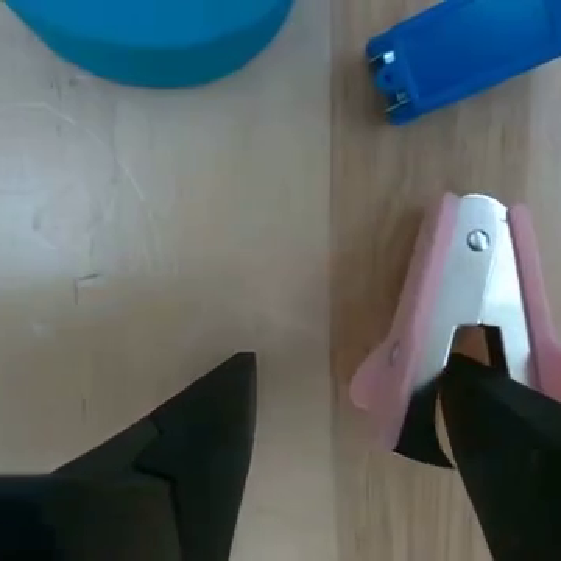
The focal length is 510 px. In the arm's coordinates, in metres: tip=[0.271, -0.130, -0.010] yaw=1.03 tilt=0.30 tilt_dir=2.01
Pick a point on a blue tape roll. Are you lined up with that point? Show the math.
Blue tape roll: pixel (158, 44)
Going straight down, the gripper lands at: (352, 373)
Offset right in the picture ≈ -0.036 m
Offset up in the picture ≈ 0.059 m
Picture right, in the arm's axes = (cos(yaw), sin(yaw)) = (cos(1.03), sin(1.03)) = (0.515, 0.857)
Picture up, in the arm's axes = (-sin(yaw), cos(yaw)) = (-0.857, 0.515)
Move = offset right × picture right + offset up × picture up = -0.036 × (0.515, 0.857) + 0.059 × (-0.857, 0.515) = (-0.069, 0.000) m
Goal = tip + move = (0.271, -0.130) + (-0.069, 0.000) = (0.202, -0.130) m
Distance to move = √((-0.069)² + 0.000²) = 0.069 m
Lined up (within 0.02 m)? 0.069 ≥ 0.02, so no
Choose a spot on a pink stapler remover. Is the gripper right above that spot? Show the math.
Pink stapler remover: pixel (474, 287)
Going straight down, the gripper lands at: (352, 373)
Offset right in the picture ≈ 0.021 m
Offset up in the picture ≈ 0.020 m
Picture right, in the arm's axes = (cos(yaw), sin(yaw)) = (cos(1.03), sin(1.03)) = (0.515, 0.857)
Picture up, in the arm's axes = (-sin(yaw), cos(yaw)) = (-0.857, 0.515)
Move = offset right × picture right + offset up × picture up = 0.021 × (0.515, 0.857) + 0.020 × (-0.857, 0.515) = (-0.006, 0.028) m
Goal = tip + move = (0.271, -0.130) + (-0.006, 0.028) = (0.265, -0.102) m
Distance to move = √((-0.006)² + 0.028²) = 0.029 m
Lined up (within 0.02 m)? 0.029 ≥ 0.02, so no
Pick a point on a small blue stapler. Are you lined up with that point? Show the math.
Small blue stapler: pixel (474, 41)
Going straight down, the gripper lands at: (352, 373)
Offset right in the picture ≈ 0.017 m
Offset up in the picture ≈ 0.064 m
Picture right, in the arm's axes = (cos(yaw), sin(yaw)) = (cos(1.03), sin(1.03)) = (0.515, 0.857)
Picture up, in the arm's axes = (-sin(yaw), cos(yaw)) = (-0.857, 0.515)
Move = offset right × picture right + offset up × picture up = 0.017 × (0.515, 0.857) + 0.064 × (-0.857, 0.515) = (-0.046, 0.048) m
Goal = tip + move = (0.271, -0.130) + (-0.046, 0.048) = (0.225, -0.082) m
Distance to move = √((-0.046)² + 0.048²) = 0.066 m
Lined up (within 0.02 m)? 0.066 ≥ 0.02, so no
